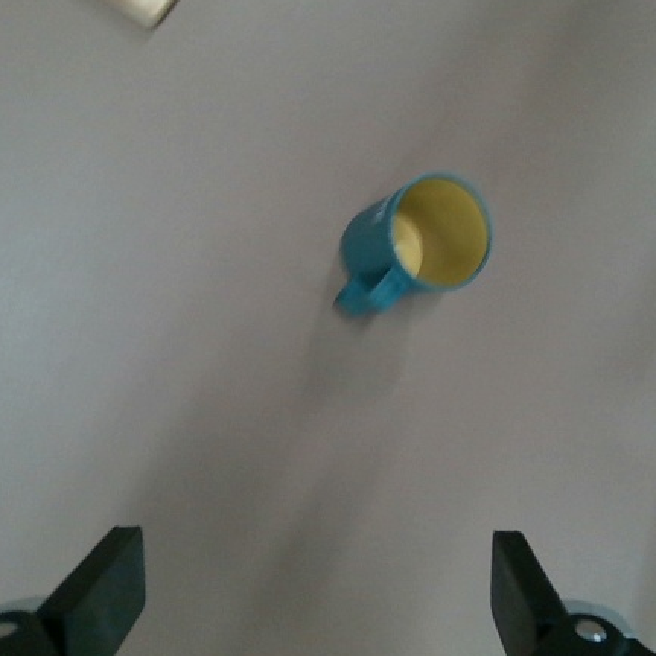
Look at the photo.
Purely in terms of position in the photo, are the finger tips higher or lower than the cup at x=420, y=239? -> lower
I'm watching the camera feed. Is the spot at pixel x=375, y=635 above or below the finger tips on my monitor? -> below
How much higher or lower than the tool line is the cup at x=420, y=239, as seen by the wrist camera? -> 9.9 cm up
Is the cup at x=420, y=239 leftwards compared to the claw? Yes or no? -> no
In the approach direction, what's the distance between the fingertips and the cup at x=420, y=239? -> 35.4 cm
